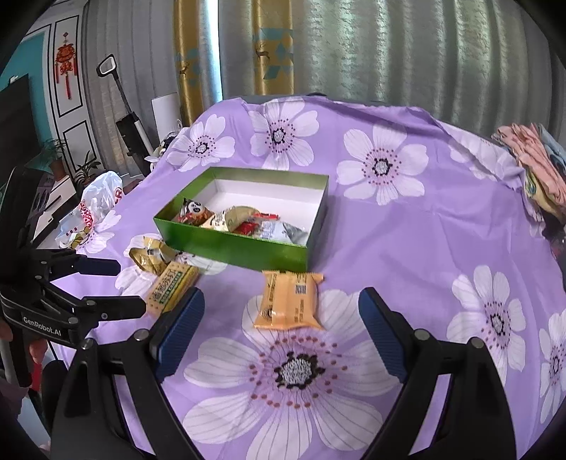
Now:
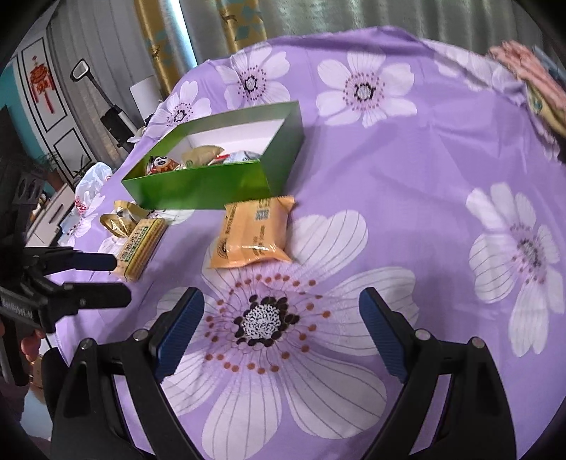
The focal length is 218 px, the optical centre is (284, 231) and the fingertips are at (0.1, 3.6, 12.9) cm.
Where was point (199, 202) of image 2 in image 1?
[232, 258]
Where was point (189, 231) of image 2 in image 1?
[225, 286]
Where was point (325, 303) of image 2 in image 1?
[344, 360]
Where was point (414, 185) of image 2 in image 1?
[413, 270]
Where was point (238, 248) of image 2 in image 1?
[282, 315]
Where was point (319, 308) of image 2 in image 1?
[340, 363]
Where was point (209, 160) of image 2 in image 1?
[245, 219]
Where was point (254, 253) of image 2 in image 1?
[294, 321]
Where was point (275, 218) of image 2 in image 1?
[311, 293]
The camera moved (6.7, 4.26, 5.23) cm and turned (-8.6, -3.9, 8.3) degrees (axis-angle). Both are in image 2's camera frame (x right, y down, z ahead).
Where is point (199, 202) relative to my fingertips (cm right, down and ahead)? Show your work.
Match in image 1: (232, 258)
Lens distortion: too large to triangulate
Estimated depth ≈ 27.7 cm
Right of the camera ≈ -11.5 cm
Down from the camera ≈ -3.8 cm
From the fingertips = (right, down, depth) − fingertips = (-11.5, -3.8, 27.7) − (0.1, 3.6, 12.9) = (-11.6, -7.4, 14.8) cm
Is that point where the fingertips would close? no
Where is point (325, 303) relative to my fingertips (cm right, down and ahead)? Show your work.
Match in image 1: (344, 360)
Lens distortion: too large to triangulate
Estimated depth ≈ 16.7 cm
Right of the camera ≈ 3.4 cm
Down from the camera ≈ 5.8 cm
From the fingertips = (right, down, depth) − fingertips = (3.4, 5.8, 16.7) − (0.1, 3.6, 12.9) = (3.3, 2.2, 3.8) cm
Is that point where the fingertips would close? no
